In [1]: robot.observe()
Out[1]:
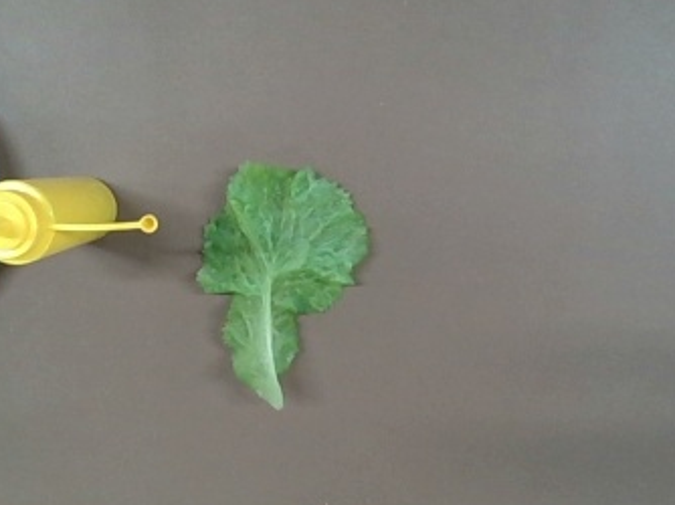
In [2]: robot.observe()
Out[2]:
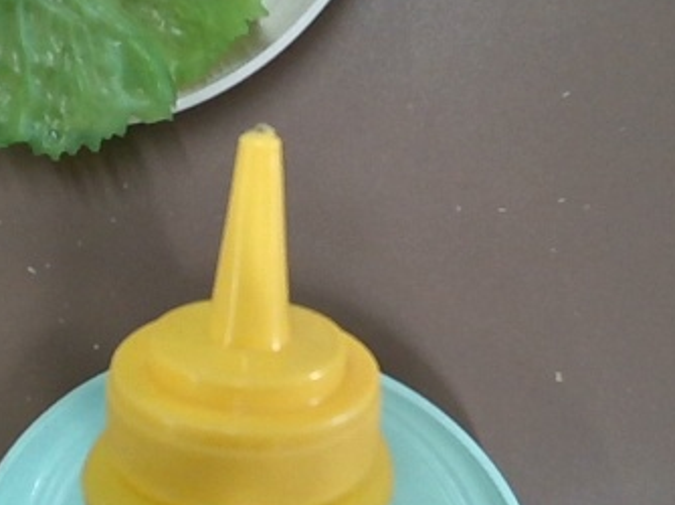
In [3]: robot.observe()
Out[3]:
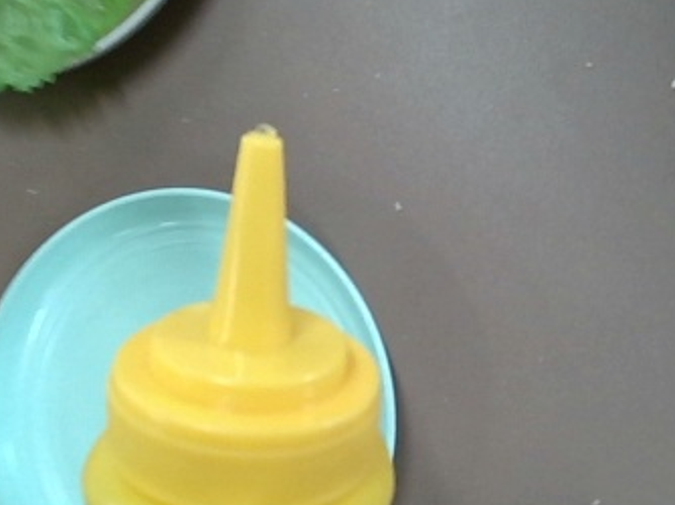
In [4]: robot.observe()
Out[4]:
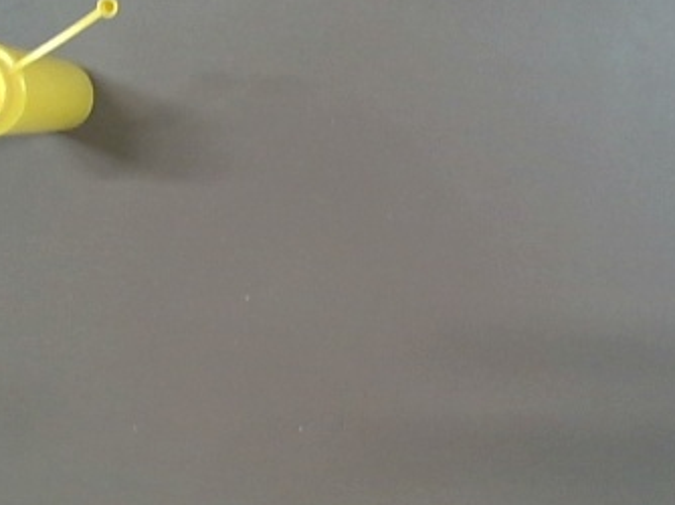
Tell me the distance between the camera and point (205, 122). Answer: 527 mm
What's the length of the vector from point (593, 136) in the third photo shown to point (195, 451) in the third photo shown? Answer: 283 mm
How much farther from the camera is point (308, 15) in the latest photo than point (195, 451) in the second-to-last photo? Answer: 426 mm
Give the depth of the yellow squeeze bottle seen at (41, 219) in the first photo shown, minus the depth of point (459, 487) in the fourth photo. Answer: -156 mm
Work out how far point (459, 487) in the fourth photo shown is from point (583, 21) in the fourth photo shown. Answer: 343 mm
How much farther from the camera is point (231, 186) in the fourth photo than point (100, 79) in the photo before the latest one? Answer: 140 mm
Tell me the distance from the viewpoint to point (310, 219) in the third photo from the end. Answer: 270 mm
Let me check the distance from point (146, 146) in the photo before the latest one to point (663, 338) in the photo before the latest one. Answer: 251 mm
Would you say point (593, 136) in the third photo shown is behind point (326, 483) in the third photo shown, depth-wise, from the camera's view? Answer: Yes
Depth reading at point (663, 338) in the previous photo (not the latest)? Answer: 320 mm
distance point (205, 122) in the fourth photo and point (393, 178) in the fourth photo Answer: 133 mm
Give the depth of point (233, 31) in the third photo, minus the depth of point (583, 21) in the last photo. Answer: -150 mm
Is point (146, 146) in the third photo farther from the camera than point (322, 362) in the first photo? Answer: No
